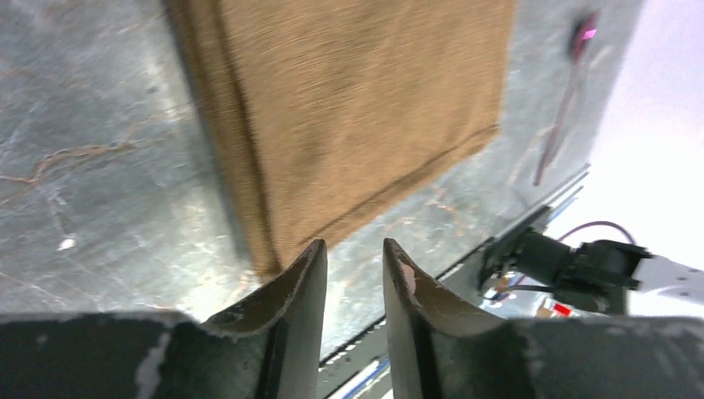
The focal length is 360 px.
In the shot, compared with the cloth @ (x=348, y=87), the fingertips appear lower.
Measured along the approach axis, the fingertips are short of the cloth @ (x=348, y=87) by 0.084 m.
